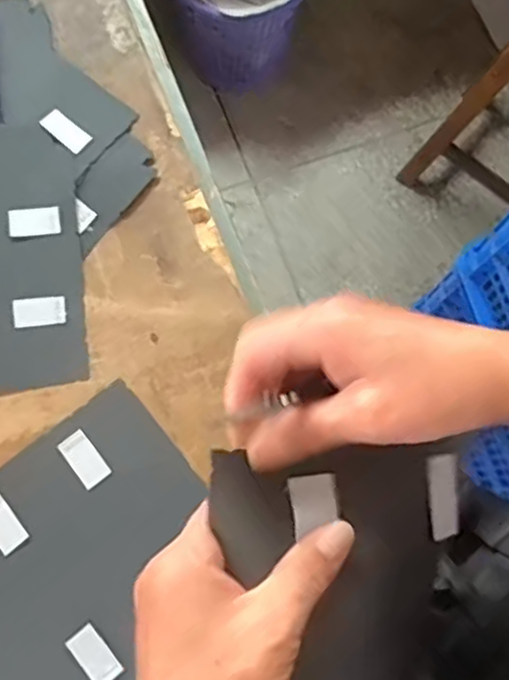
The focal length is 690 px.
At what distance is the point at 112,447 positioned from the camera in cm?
48.1

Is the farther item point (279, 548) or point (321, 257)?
point (321, 257)

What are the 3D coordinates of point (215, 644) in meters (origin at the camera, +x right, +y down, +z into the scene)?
(-0.014, 0.105, 0.243)

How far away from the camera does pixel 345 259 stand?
1.42m

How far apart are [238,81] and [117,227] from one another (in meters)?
1.06

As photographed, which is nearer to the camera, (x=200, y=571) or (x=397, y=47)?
(x=200, y=571)

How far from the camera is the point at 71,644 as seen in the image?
45.0 centimetres

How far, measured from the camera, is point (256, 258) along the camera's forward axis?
4.582 ft

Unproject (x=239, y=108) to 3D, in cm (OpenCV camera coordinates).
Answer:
(-3.3, -50.5, 148.1)

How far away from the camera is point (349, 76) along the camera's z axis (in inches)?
58.91

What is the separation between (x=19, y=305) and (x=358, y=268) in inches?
39.62

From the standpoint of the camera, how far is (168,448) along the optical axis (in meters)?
0.48

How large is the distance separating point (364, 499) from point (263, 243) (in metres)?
1.13

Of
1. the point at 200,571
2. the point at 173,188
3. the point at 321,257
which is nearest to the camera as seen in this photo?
the point at 200,571

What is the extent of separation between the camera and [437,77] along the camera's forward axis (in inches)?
59.80

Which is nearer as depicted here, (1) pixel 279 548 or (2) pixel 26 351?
(1) pixel 279 548

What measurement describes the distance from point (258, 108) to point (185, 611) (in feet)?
4.52

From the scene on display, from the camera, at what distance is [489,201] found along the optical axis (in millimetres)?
1430

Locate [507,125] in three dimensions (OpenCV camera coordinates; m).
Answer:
(0.554, -0.471, 1.512)

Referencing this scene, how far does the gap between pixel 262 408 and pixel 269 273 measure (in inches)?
44.18

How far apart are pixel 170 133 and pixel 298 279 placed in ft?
2.86

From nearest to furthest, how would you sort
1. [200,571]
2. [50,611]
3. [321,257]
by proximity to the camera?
[200,571]
[50,611]
[321,257]

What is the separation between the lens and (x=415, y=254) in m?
1.44
